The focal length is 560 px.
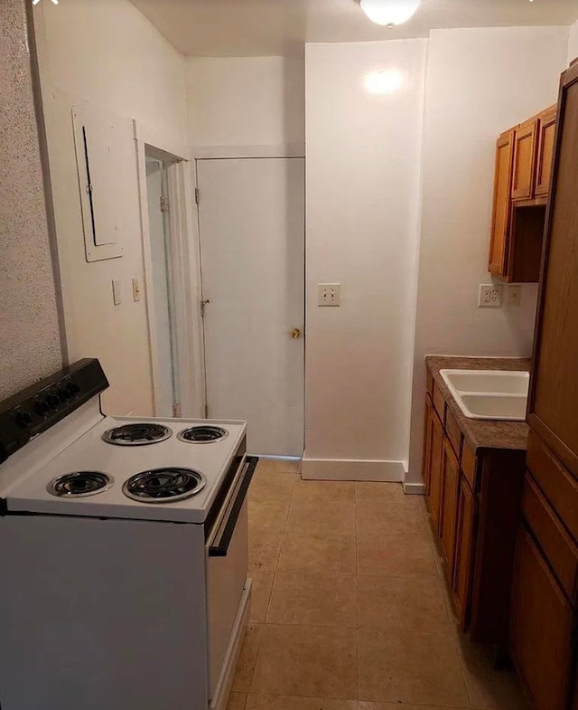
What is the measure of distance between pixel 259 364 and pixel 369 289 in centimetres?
93

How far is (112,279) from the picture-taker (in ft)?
7.71

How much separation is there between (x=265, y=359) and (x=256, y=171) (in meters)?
1.19

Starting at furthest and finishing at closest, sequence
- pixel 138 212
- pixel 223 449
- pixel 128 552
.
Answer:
pixel 138 212 → pixel 223 449 → pixel 128 552

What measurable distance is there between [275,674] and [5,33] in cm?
223

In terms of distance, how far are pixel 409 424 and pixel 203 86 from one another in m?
2.37

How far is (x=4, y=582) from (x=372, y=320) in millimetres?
2311

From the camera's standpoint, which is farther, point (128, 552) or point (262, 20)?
point (262, 20)

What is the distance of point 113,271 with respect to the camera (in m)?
2.36

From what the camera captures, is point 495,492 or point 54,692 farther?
point 495,492

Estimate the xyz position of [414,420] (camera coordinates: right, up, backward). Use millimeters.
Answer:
(734, -379, -3248)

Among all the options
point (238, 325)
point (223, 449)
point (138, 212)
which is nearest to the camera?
point (223, 449)

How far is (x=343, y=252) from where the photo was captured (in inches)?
126

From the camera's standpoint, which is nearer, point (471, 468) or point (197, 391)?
point (471, 468)

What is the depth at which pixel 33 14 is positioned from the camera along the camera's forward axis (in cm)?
169

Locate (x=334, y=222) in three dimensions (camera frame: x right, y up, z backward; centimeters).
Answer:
(26, 75, -316)

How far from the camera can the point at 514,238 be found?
8.65ft

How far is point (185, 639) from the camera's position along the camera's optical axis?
4.96 feet

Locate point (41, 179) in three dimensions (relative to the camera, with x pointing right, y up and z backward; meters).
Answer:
(-0.78, 0.55, -1.76)

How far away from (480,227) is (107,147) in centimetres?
189

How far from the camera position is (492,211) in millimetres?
2920

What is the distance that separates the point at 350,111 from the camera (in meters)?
3.02

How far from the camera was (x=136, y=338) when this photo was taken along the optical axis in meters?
2.62
